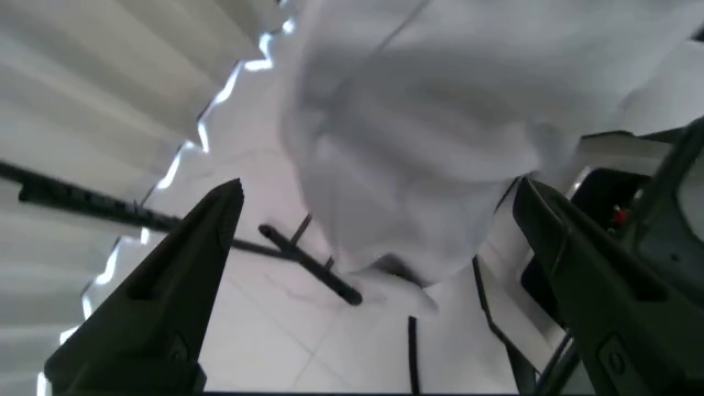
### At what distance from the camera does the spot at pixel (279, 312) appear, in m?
1.080 metres

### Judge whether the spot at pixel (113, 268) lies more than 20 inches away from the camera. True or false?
true

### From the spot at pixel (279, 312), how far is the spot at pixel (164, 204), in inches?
25.6 inches

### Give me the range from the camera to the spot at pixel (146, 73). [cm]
116.2 centimetres

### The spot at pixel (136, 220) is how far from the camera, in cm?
55.7 centimetres

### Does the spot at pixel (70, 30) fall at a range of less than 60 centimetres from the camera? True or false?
false

